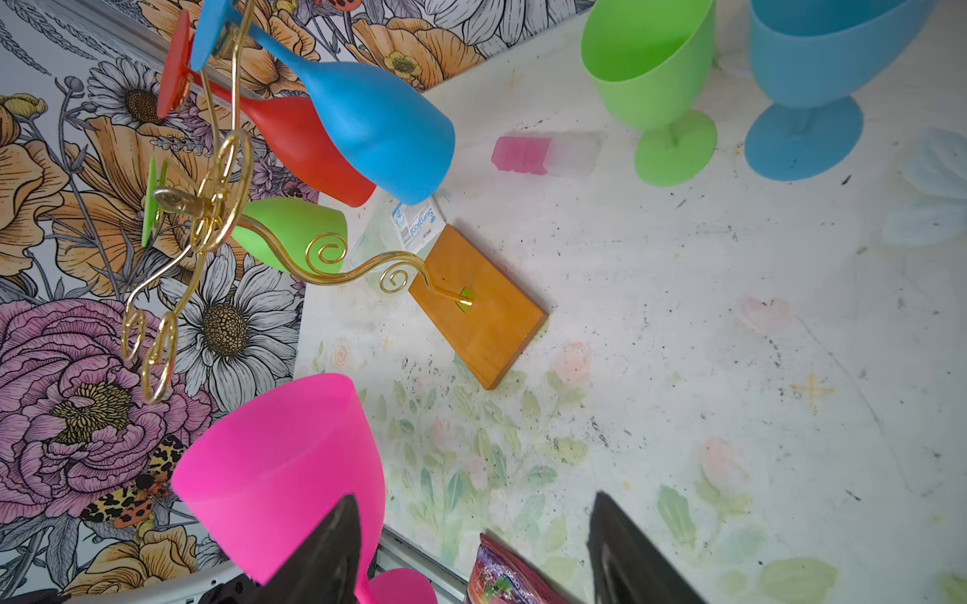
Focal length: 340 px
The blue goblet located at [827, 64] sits 279 mm from the gripper's fingertips.
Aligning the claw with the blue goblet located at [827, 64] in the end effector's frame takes 192 mm right and 120 mm up.
